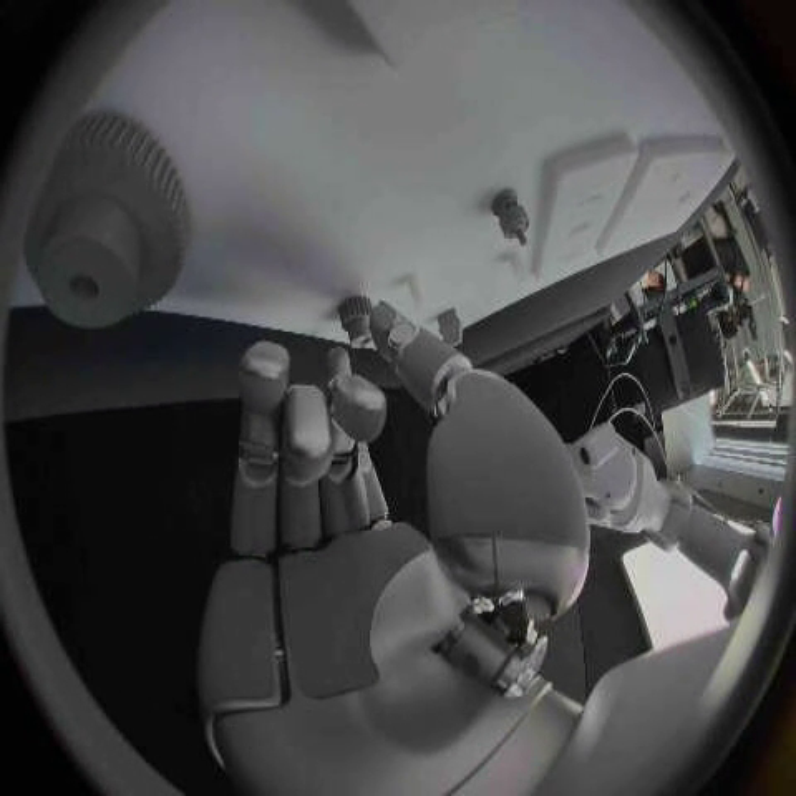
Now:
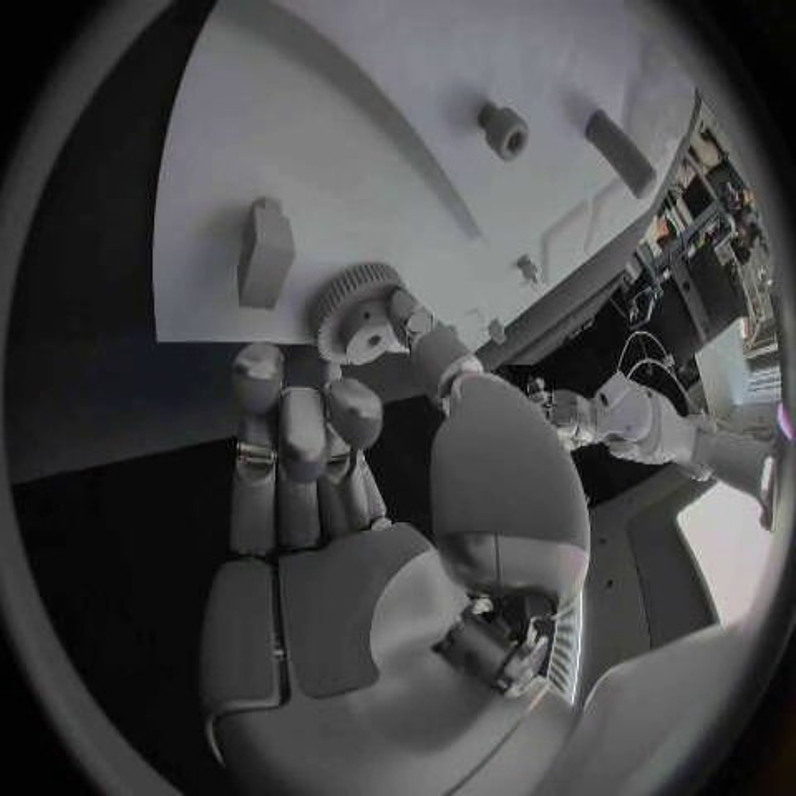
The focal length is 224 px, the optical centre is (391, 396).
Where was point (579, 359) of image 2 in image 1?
[546, 382]
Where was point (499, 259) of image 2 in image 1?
[453, 171]
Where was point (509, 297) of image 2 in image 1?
[476, 278]
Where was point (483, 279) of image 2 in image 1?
[417, 212]
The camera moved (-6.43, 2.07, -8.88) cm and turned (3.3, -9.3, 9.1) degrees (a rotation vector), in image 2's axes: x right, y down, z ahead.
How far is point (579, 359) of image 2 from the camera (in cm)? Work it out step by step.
Match in image 1: (546, 382)
Lens distortion: too large to triangulate
Estimated depth ~ 191.7 cm
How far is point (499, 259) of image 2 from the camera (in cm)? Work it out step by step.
Match in image 1: (453, 171)
Lens distortion: too large to triangulate
Estimated depth ~ 15.5 cm
